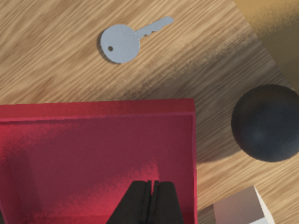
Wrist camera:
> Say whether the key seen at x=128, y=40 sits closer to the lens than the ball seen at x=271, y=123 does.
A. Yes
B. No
B. No
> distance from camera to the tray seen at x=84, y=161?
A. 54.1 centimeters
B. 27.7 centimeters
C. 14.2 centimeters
B. 27.7 centimeters
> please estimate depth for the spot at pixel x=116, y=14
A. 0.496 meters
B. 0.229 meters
B. 0.229 meters
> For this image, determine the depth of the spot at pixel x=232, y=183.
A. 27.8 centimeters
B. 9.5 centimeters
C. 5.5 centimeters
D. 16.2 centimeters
A. 27.8 centimeters
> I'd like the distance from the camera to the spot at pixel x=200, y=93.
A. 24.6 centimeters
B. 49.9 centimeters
A. 24.6 centimeters
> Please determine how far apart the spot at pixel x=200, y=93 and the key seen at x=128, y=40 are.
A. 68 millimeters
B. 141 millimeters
A. 68 millimeters
